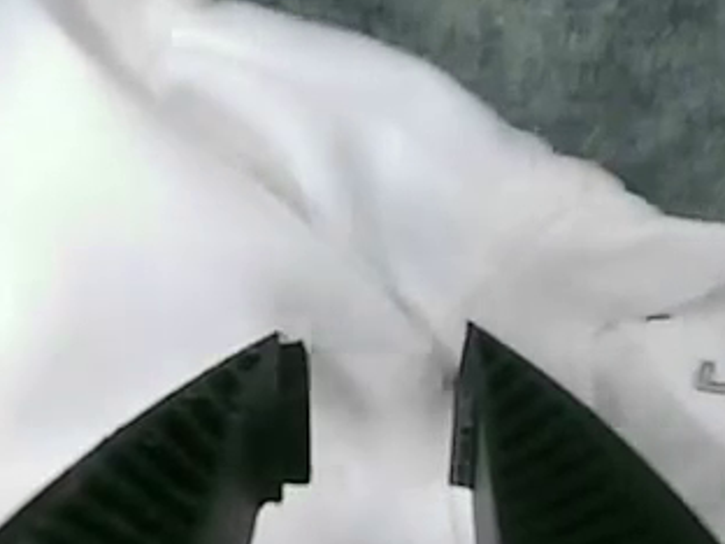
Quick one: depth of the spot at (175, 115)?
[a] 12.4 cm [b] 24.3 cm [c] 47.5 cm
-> a
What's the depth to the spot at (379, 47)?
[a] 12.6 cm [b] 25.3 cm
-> a
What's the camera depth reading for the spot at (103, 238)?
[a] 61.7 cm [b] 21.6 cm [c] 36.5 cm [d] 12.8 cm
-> d
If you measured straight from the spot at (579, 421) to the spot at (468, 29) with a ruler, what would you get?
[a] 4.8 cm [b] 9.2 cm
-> a
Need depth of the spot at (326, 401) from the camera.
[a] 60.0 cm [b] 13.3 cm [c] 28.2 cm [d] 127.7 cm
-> b
